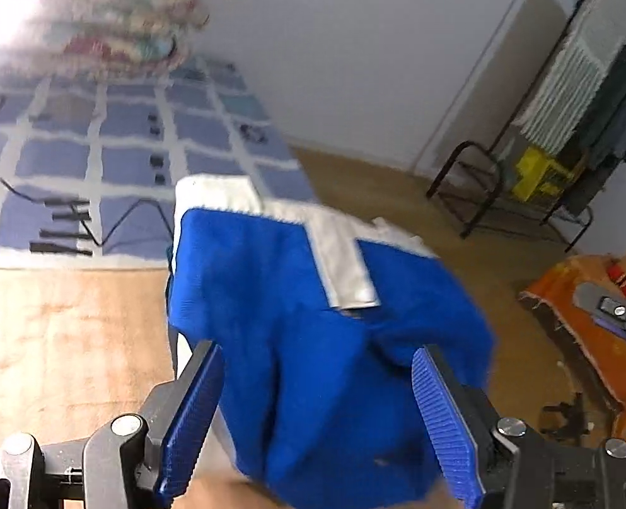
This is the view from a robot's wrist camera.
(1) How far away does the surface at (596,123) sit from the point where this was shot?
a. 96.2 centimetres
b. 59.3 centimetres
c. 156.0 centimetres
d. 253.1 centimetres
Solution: c.
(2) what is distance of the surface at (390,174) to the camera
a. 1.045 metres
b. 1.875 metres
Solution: b.
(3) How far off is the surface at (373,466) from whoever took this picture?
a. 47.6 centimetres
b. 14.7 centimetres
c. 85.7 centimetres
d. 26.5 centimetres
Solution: d.
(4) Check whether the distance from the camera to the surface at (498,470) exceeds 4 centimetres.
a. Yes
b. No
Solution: a.
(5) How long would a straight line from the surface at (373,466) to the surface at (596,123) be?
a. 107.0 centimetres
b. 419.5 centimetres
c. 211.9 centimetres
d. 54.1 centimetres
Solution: c.
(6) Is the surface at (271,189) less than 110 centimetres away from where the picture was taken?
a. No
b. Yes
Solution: b.
